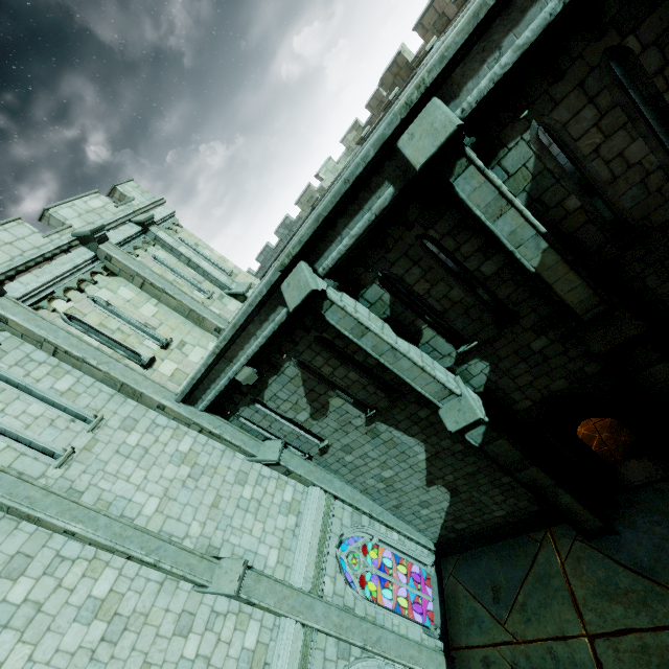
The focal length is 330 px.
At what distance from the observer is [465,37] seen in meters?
4.12

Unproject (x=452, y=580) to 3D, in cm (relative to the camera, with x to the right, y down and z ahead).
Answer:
(384, 803, 1091)

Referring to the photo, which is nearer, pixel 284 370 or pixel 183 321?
pixel 284 370

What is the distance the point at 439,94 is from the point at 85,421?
10.0 meters

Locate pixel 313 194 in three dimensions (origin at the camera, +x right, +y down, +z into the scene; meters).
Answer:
(-1.89, -12.33, 29.56)

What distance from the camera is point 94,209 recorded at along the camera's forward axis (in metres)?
11.8

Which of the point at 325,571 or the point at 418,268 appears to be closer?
the point at 418,268

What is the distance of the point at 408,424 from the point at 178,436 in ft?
20.4

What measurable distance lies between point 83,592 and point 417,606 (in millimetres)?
9380

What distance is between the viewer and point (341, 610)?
8.35 metres

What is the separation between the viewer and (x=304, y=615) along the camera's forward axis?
7.77 metres

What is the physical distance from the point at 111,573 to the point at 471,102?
10.4 metres

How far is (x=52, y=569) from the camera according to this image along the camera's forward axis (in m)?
6.25

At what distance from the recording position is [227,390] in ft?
29.7

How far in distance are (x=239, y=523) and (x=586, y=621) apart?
8.59m

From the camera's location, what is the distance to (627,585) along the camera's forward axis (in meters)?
7.65

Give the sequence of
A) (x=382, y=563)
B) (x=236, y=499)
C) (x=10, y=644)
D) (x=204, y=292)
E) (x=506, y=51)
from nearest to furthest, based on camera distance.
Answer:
(x=506, y=51) < (x=10, y=644) < (x=236, y=499) < (x=382, y=563) < (x=204, y=292)

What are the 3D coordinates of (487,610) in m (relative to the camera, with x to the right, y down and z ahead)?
(4.39, 7.93, 9.59)

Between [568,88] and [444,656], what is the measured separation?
13.3 meters

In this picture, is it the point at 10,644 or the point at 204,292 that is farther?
the point at 204,292

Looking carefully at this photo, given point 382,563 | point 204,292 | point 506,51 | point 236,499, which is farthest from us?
point 204,292

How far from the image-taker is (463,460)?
30.1ft

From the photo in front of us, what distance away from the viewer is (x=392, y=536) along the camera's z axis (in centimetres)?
1109
